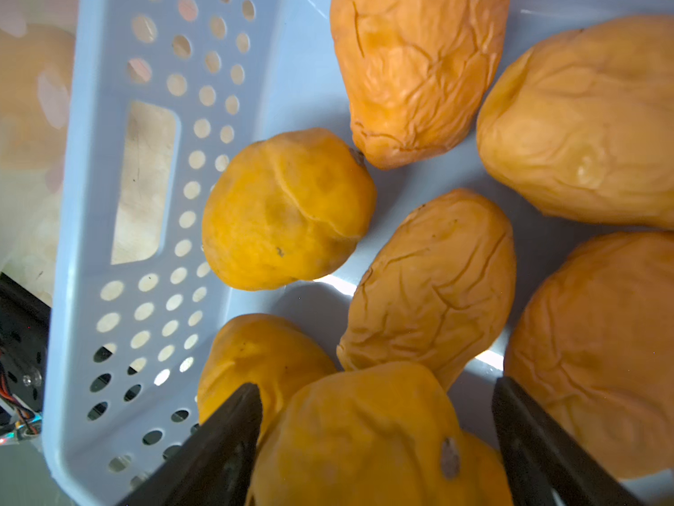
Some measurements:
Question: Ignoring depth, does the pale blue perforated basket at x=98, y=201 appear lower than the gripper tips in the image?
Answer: No

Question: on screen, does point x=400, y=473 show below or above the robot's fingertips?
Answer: Below

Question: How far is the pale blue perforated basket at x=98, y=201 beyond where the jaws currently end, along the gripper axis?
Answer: Roughly 4.7 cm

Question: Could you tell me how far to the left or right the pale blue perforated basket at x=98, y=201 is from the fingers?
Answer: Left: 11.2 cm

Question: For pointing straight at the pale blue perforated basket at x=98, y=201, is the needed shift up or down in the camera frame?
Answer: Up

